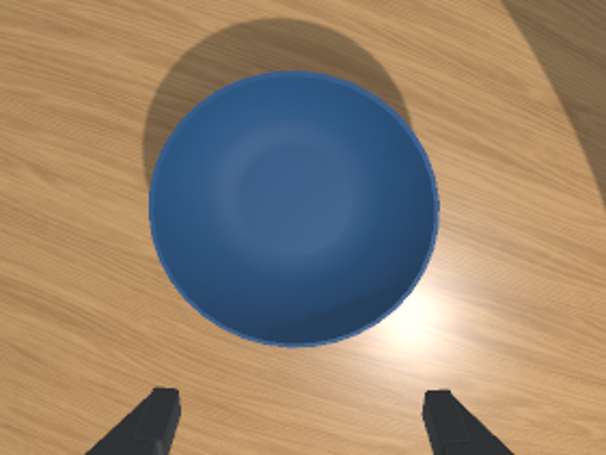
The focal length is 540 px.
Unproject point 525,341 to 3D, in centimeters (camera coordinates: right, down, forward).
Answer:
(16.6, 8.6, 37.3)

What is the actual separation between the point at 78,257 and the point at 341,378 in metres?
0.209

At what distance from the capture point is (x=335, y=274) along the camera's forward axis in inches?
13.62

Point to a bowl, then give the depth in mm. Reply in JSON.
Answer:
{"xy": [294, 210], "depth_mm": 338}

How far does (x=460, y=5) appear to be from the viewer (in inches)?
11.64

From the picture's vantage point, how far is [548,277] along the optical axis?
1.163 ft

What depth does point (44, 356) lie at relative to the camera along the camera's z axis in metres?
0.389

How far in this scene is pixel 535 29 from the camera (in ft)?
0.978

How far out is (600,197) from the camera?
33.4cm

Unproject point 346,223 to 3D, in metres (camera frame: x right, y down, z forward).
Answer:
(0.027, -0.003, 0.340)

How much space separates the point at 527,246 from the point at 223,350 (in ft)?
0.745

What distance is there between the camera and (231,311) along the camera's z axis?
0.333 metres

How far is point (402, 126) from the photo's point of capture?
0.281 meters
